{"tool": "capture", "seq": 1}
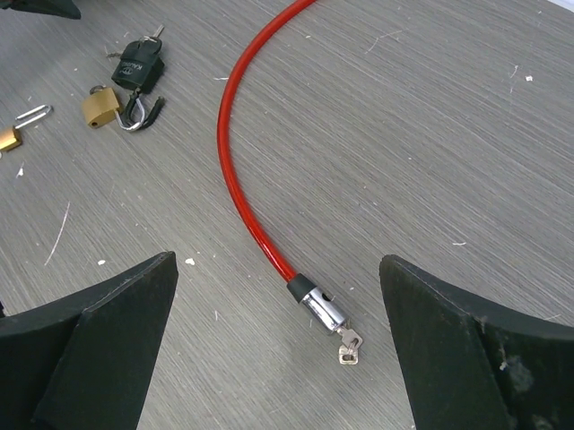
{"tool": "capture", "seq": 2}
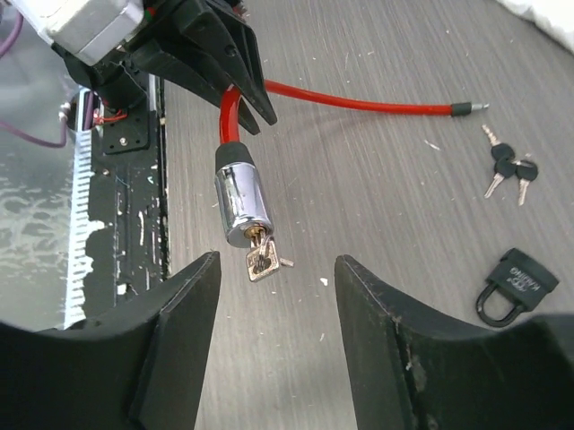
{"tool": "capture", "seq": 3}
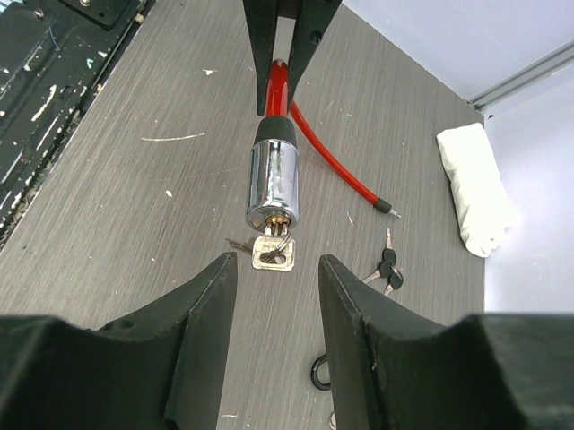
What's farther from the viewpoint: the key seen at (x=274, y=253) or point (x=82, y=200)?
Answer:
point (x=82, y=200)
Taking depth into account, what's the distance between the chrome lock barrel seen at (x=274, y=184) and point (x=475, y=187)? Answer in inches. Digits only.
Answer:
24.5
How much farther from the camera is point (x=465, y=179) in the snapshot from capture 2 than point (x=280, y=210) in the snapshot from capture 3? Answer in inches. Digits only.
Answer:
12.1
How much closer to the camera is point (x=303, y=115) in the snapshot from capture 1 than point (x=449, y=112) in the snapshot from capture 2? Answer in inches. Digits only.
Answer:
3.0
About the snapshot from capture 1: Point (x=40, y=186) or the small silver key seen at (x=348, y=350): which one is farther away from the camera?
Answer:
point (x=40, y=186)
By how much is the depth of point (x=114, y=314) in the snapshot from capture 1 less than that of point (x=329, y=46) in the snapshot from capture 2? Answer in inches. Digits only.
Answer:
18.5
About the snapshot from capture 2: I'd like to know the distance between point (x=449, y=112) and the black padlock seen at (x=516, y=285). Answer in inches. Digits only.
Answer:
9.8
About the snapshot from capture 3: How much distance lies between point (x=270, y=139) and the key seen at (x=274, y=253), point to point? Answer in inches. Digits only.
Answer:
2.3
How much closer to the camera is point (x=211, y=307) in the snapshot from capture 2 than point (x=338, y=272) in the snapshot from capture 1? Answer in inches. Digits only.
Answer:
8.6
